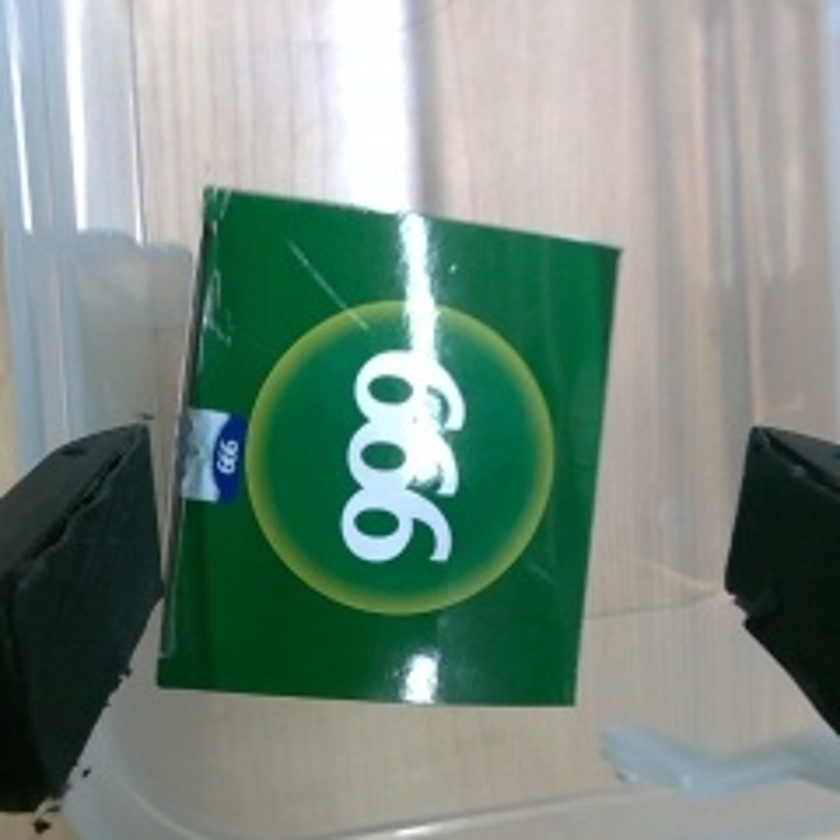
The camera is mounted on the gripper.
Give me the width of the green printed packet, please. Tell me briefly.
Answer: 7.2 centimetres
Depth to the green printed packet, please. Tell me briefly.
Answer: 13.2 centimetres.
